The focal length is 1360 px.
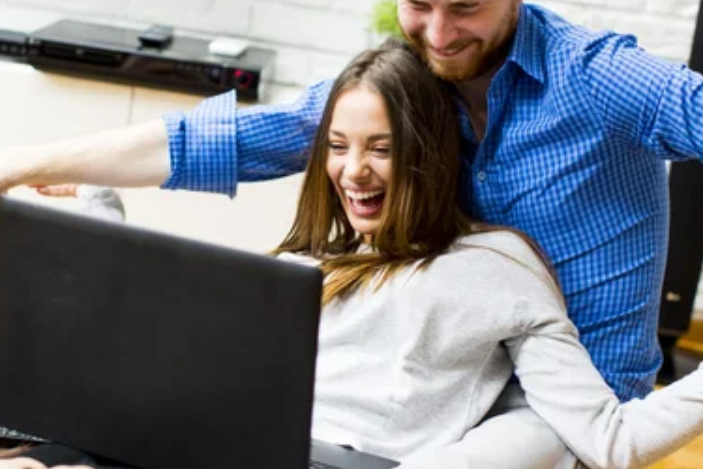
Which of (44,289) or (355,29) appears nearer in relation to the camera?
(44,289)

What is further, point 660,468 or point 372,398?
point 660,468

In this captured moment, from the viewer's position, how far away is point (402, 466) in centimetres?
151

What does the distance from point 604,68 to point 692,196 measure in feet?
3.83

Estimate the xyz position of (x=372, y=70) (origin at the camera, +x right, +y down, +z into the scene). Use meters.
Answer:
(0.03, -0.21, 1.71)

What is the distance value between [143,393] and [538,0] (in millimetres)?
2043

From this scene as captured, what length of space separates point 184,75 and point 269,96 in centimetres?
24

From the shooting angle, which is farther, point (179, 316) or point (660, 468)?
point (660, 468)

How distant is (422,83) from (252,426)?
2.00 ft

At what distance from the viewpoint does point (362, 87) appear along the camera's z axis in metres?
1.71

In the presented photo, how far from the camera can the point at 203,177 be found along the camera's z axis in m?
1.86

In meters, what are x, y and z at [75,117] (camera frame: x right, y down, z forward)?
(-0.60, -0.26, 2.95)

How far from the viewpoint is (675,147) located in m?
1.65

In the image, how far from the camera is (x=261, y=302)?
1.22 meters

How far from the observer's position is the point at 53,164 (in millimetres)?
1700

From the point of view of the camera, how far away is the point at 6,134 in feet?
9.68

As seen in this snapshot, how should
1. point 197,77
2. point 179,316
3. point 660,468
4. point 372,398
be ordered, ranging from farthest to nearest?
point 197,77 → point 660,468 → point 372,398 → point 179,316

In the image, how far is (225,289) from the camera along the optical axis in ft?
4.04

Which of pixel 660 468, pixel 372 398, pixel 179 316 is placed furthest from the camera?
pixel 660 468

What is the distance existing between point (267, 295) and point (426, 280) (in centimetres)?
45

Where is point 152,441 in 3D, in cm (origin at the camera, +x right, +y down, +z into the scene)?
(-19, 20, 131)

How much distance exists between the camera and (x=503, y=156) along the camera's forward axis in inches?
70.0

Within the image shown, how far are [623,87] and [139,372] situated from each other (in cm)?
73
